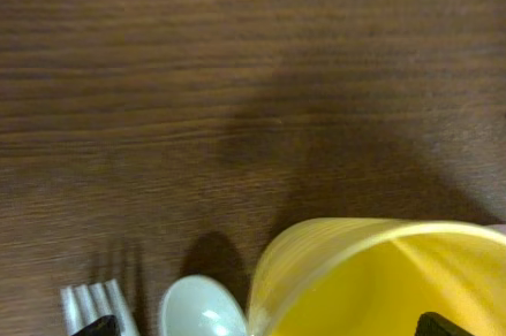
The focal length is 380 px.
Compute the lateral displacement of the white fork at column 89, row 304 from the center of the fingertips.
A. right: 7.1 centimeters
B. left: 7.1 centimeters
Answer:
B. left: 7.1 centimeters
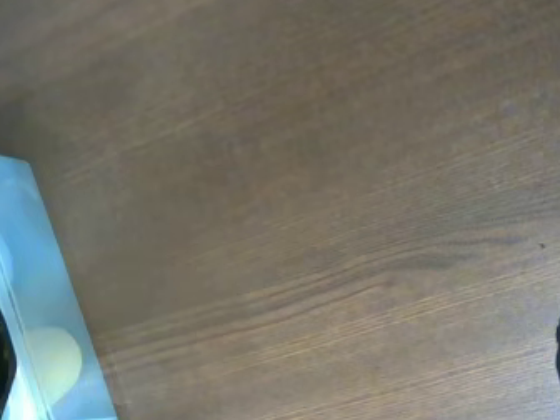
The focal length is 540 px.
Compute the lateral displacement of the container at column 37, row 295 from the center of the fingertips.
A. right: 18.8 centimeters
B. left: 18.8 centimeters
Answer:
B. left: 18.8 centimeters
